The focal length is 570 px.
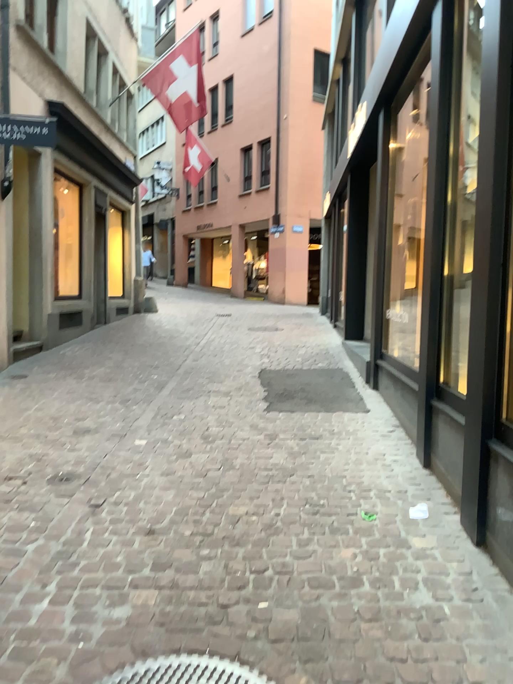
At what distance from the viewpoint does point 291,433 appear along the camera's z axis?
14.5ft

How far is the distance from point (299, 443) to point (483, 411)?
1.88 m

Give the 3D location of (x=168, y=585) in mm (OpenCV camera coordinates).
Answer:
(-361, 1040, 2357)

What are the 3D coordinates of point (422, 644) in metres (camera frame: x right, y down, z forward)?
(0.58, 1.07, 1.97)

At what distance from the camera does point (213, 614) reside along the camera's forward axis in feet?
7.07

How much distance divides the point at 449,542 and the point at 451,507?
41 centimetres

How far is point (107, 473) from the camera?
3611mm

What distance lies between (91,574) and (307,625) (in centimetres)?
97

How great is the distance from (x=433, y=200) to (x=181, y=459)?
7.63ft

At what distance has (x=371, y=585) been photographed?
2.33 metres

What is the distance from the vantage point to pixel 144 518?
9.75ft

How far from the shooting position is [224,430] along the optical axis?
453cm

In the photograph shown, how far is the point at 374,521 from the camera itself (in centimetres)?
292

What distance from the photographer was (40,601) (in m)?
2.25

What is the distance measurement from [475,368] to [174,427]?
2.73 metres

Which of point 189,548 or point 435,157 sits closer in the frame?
point 189,548

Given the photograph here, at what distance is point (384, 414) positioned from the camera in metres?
4.93

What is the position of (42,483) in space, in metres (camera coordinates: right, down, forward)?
(-1.28, 0.90, 3.42)

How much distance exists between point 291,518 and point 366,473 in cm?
81
